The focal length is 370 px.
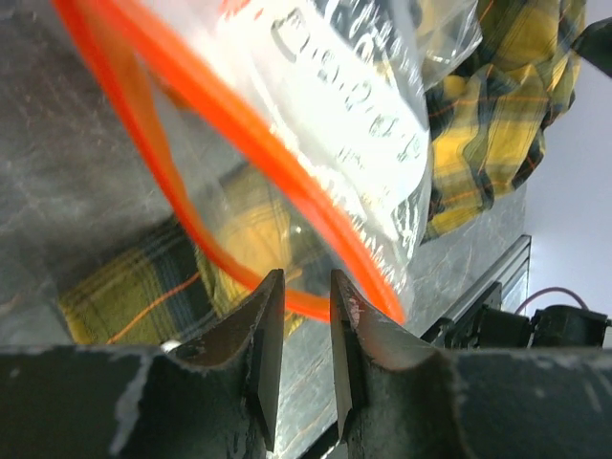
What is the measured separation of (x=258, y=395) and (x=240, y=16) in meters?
0.086

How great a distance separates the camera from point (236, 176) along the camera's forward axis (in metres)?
0.200

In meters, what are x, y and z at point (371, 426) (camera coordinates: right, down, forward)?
(0.010, 0.033, 0.061)

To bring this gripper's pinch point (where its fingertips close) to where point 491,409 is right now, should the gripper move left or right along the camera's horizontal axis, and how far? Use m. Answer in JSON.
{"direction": "right", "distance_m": 0.017}

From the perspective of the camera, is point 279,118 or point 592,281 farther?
point 592,281

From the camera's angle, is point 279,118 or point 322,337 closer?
point 279,118

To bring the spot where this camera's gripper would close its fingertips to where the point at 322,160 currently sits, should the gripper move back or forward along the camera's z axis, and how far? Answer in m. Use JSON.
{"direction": "back", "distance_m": 0.038}

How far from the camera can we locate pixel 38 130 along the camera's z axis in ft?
0.445

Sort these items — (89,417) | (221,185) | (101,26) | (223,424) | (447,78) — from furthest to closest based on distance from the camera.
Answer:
(447,78)
(221,185)
(101,26)
(223,424)
(89,417)

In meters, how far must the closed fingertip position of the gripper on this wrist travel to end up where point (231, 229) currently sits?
0.067

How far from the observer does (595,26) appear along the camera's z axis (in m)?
0.177

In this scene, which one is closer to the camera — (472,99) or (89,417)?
(89,417)

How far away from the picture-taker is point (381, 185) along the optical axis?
0.136m

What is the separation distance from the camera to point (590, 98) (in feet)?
2.001

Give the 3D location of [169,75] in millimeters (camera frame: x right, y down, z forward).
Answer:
(-31, -33, 81)

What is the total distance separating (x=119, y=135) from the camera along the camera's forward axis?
156 millimetres

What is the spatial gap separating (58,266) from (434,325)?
0.396 metres

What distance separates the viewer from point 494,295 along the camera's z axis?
1.875ft

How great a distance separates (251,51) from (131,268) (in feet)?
0.343

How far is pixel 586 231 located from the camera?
2.215 ft

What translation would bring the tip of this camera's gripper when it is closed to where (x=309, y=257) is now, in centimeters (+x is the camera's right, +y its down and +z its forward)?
(0.1, -0.1, 9.2)

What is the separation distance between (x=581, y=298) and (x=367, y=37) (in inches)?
31.54

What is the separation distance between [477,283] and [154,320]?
1.582ft

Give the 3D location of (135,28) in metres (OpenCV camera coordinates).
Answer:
(-0.037, -0.042, 0.076)

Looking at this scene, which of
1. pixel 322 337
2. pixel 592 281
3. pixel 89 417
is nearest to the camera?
pixel 89 417

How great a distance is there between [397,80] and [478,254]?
0.448 m

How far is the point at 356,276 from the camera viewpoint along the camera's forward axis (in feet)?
0.414
